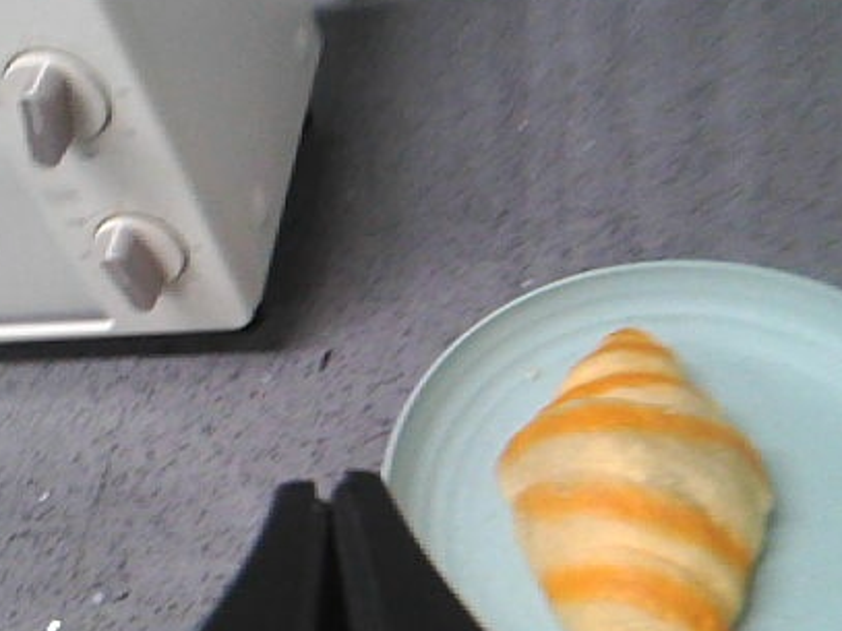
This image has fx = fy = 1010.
For alignment with the golden-yellow ridged bread, the direction of travel is right.
From the lens, the golden-yellow ridged bread is about 30.4 cm away.
